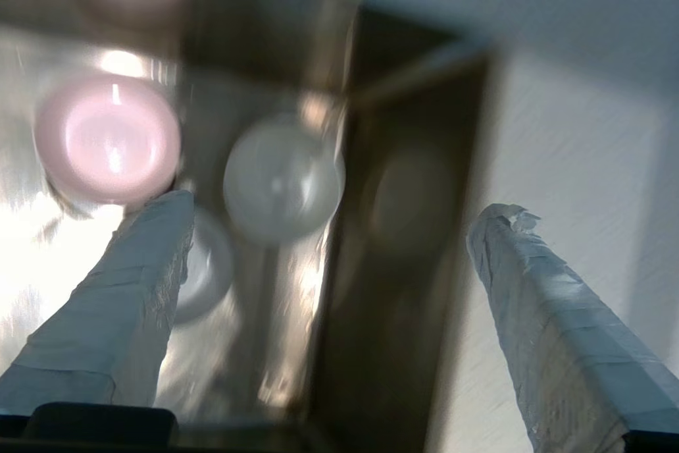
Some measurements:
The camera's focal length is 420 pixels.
1. Can you measure the grey-white bowl seen at <206, 263> to the pink bowl seen at <107, 138>?
Somewhere around 6.0 inches.
2. For my lab report, what is the width of the white bowl seen at <282, 178>?
About 5.1 inches, judging by the image.
3. Is the pink bowl seen at <107, 138> more than 4 inches in width?
Yes.
